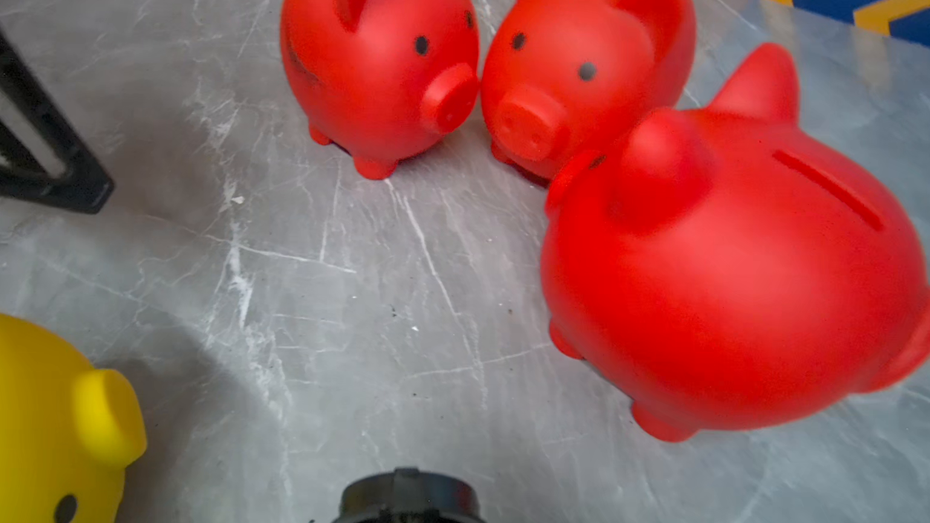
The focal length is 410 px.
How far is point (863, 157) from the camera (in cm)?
28.0
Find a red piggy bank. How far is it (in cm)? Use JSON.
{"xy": [740, 291], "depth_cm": 11.5}
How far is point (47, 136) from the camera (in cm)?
14.0
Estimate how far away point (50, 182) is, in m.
0.143
